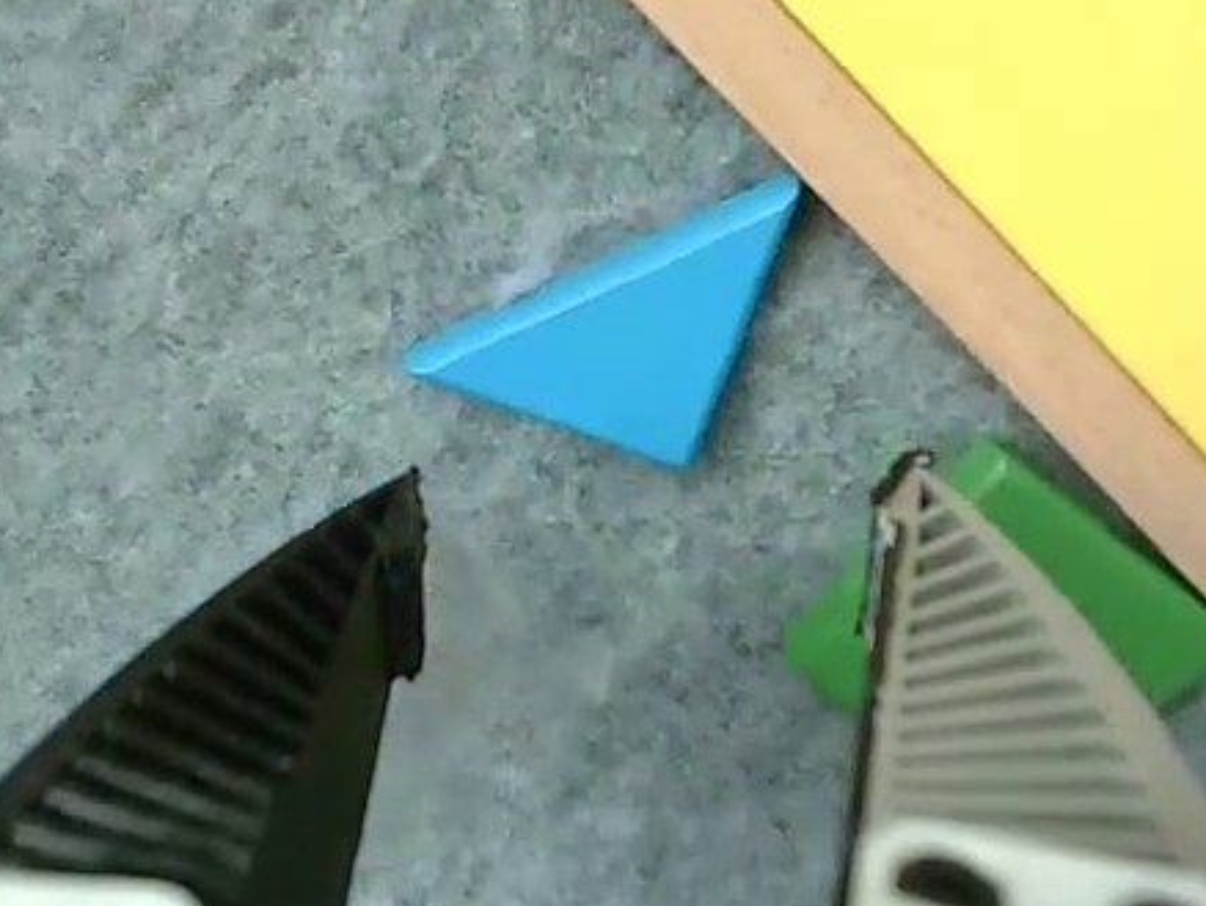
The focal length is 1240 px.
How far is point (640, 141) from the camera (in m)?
0.135
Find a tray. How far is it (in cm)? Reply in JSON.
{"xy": [849, 141], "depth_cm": 12.4}
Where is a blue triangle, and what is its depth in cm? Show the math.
Location: (615, 340)
Edge pixels: (596, 262), (690, 458)
Apparent size = sqrt((690 - 596)^2 + (458 - 262)^2) = 217 px
Actual size: about 2.4 cm
Distance from the camera = focal length * actual size / apparent size = 1240 * 2.4 / 217 = 13.7 cm
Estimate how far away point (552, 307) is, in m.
0.134
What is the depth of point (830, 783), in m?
0.157
